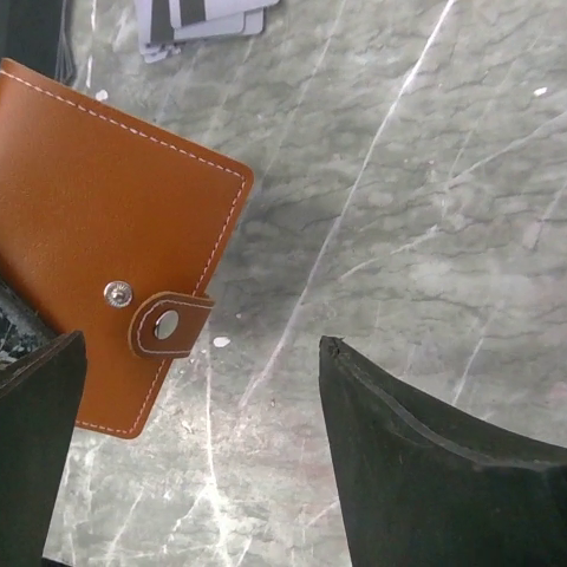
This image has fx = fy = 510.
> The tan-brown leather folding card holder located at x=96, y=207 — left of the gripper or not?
yes
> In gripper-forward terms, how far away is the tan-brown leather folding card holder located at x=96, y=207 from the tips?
1.2 inches
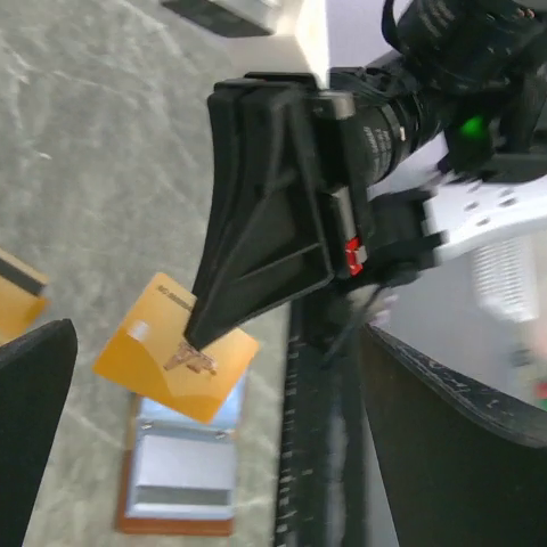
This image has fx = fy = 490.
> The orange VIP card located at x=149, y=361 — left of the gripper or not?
yes
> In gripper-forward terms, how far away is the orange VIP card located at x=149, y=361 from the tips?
1.4 inches
